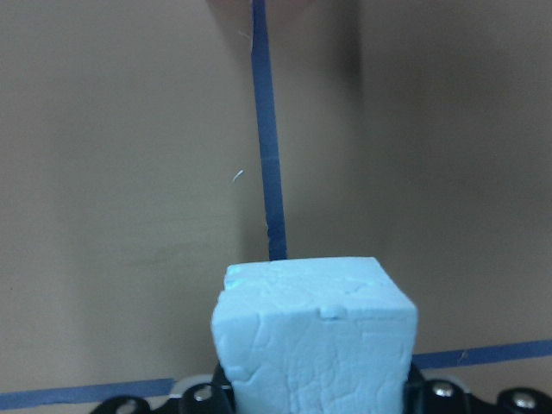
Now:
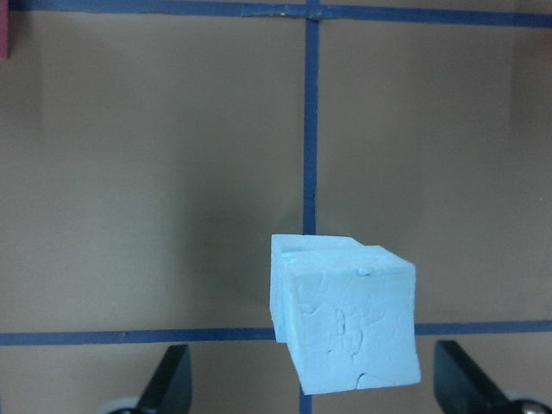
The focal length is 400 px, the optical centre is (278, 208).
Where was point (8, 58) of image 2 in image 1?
out of view
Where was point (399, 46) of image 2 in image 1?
out of view
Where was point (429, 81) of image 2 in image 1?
out of view
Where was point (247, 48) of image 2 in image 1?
out of view
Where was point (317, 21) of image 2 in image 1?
out of view
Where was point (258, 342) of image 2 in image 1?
out of view
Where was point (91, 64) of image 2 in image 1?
out of view
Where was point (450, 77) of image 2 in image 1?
out of view
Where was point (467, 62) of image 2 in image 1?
out of view
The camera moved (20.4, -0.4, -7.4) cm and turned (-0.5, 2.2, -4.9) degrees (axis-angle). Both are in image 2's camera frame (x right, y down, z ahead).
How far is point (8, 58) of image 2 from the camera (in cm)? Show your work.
Match in image 1: out of view, so can't triangulate
Depth by eye ≈ 27.7 cm
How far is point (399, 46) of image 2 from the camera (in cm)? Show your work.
Match in image 1: out of view, so can't triangulate
Depth by eye ≈ 29.4 cm
